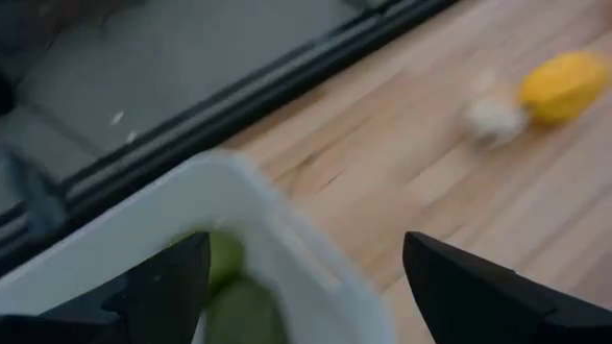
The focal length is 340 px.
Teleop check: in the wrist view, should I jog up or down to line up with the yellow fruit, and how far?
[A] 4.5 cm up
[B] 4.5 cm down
[A]
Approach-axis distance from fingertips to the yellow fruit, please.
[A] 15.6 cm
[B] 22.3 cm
[A]
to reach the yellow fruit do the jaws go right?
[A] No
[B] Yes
[B]
